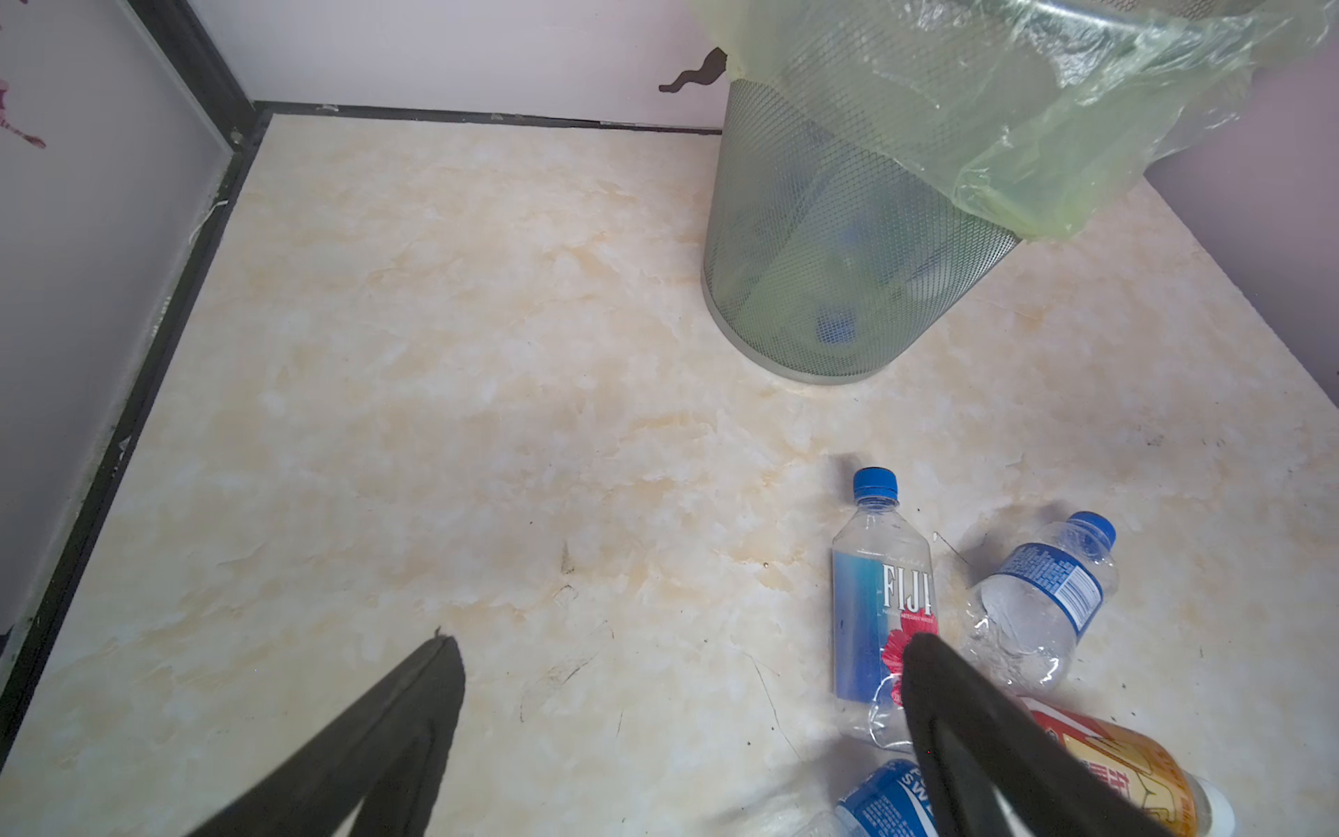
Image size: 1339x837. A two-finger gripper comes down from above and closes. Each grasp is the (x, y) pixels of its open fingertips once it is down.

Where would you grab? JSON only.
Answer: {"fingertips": [[825, 533], [928, 635]]}

